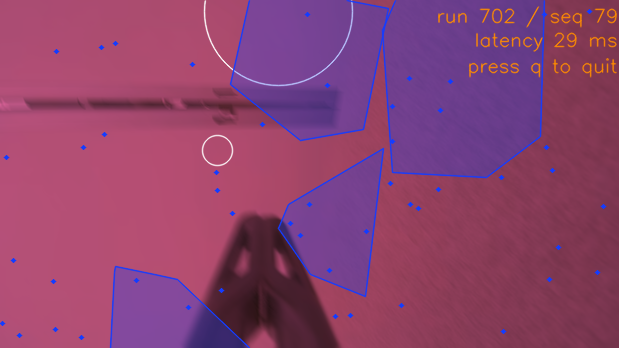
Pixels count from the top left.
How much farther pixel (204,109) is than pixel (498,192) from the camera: 520mm.
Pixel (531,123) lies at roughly 167mm from the camera.
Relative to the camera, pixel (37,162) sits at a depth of 644mm.
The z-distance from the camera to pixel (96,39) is 608mm.
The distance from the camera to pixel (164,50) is 644mm.
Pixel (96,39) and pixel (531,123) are 659mm apart.
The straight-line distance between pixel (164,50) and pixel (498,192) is 610mm.
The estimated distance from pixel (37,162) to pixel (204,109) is 328mm.
